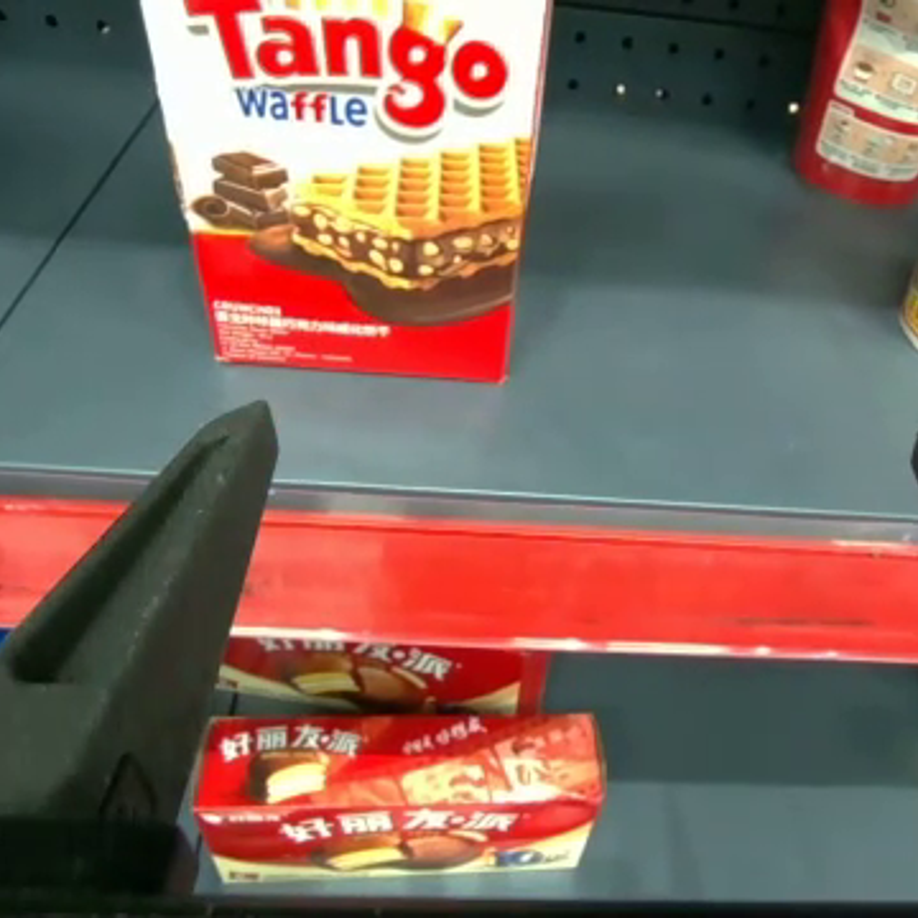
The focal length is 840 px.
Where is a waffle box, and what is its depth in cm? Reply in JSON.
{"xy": [350, 105], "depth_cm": 23.3}
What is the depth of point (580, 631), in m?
0.27
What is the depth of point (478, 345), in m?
0.28
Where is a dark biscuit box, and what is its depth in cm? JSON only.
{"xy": [360, 677], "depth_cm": 59.7}
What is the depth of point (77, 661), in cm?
7.6
